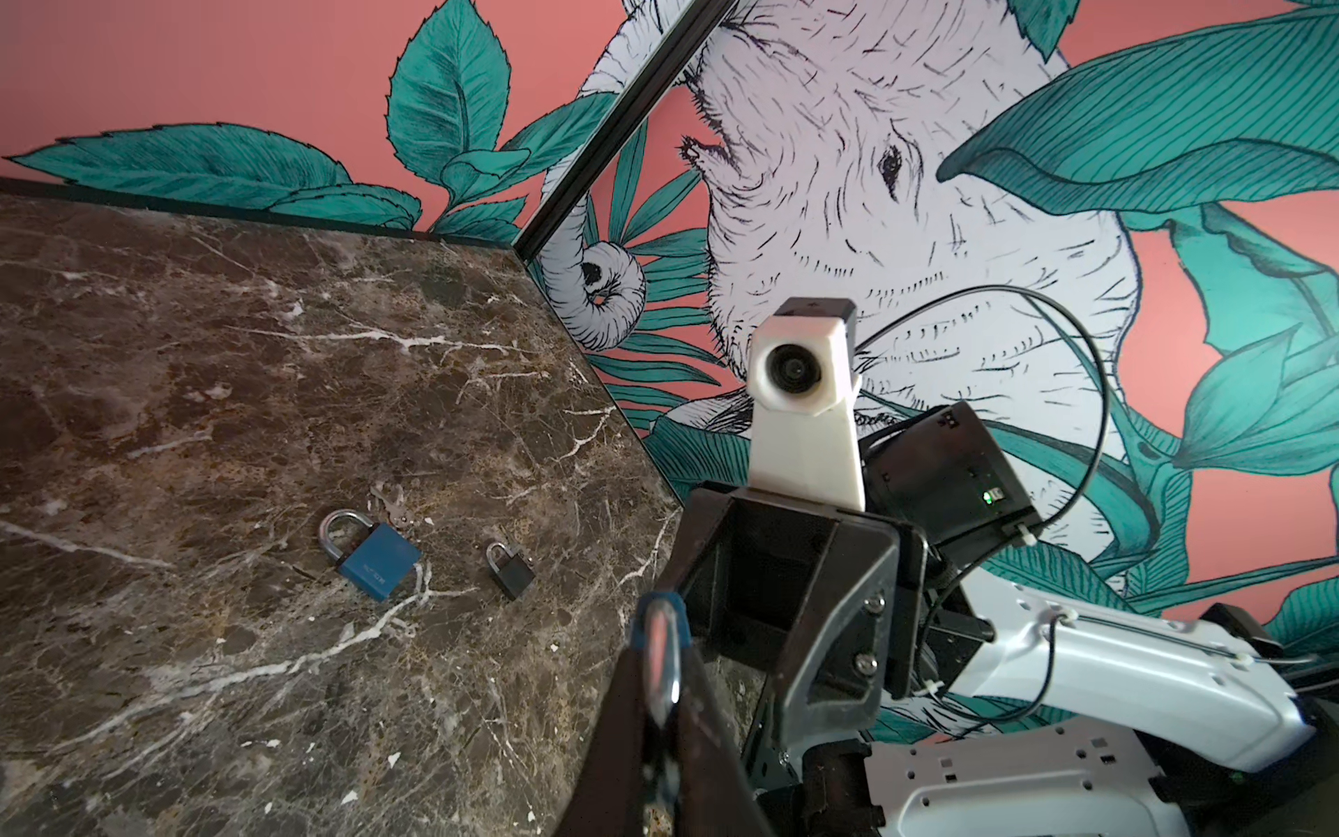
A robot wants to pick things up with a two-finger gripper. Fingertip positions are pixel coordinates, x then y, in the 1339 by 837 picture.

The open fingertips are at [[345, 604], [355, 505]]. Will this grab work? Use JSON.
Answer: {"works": true}

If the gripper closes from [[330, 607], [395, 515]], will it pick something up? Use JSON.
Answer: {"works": true}

